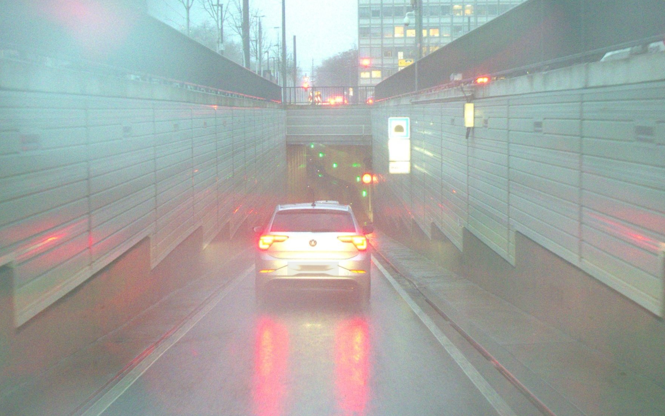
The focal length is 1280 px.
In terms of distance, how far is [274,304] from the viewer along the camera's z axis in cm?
1760

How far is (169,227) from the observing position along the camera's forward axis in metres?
17.9

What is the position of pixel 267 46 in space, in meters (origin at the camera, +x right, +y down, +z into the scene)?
(-1.88, -4.61, 36.92)

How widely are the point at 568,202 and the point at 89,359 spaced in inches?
219

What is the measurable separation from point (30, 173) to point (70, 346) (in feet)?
6.20

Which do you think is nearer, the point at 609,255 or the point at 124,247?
the point at 609,255

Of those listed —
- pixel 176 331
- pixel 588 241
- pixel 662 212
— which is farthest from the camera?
pixel 176 331

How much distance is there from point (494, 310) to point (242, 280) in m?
20.2

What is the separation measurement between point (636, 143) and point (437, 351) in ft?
87.4

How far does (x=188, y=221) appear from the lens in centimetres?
2026

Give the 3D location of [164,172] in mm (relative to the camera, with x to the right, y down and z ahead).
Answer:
(-2281, -478, 17326)

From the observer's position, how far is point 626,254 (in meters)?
11.1

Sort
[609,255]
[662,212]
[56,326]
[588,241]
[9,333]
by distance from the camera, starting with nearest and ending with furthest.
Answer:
[9,333] < [662,212] < [56,326] < [609,255] < [588,241]

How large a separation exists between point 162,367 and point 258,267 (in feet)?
23.2

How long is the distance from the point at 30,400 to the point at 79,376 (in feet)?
3.00

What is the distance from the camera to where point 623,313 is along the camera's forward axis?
11236 millimetres

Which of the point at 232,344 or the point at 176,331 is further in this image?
the point at 232,344

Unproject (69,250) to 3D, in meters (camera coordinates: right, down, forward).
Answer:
(-2.29, 0.36, 11.12)

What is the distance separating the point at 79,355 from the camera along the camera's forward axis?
37.0ft

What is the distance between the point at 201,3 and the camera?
37.1 metres

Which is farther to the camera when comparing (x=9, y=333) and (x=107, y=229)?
(x=107, y=229)

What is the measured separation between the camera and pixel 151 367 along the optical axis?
10.9 m

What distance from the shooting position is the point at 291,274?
17672 millimetres
